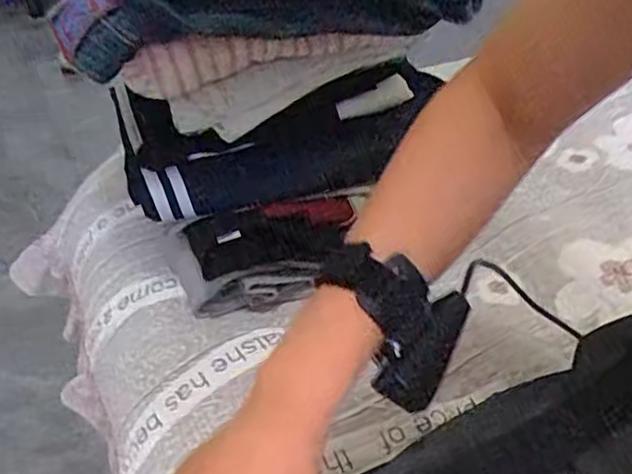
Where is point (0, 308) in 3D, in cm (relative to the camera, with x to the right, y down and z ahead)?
(-54.1, 12.2, 113.8)

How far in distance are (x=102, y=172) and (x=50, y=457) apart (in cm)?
49.9

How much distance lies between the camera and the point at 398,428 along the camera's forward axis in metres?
0.52

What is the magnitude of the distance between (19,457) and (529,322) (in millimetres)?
801

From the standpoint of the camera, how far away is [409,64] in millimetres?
672

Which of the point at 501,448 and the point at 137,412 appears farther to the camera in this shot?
the point at 137,412

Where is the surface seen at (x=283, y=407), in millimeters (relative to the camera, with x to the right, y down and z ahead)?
(-16, 84, 330)

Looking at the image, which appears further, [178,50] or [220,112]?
[220,112]

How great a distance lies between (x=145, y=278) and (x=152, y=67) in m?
0.23

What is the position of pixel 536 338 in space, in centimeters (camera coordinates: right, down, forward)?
(19.1, 8.8, 58.0)

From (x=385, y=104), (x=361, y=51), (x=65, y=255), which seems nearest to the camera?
(x=361, y=51)

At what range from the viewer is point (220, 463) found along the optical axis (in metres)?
0.33

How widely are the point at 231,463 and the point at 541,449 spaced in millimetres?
186

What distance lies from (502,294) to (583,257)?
0.09 m

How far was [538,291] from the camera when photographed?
2.037 ft

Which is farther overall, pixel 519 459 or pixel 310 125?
pixel 310 125

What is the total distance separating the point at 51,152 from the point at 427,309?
45.73 inches

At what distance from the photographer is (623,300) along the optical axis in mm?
587

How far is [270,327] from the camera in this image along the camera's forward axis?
60.0 centimetres

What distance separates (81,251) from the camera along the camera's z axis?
72.0 cm

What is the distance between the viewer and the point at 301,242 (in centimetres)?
60.6

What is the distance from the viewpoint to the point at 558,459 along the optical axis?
0.38 metres

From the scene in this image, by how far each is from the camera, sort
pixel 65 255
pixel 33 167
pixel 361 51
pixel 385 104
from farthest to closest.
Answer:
pixel 33 167
pixel 65 255
pixel 385 104
pixel 361 51
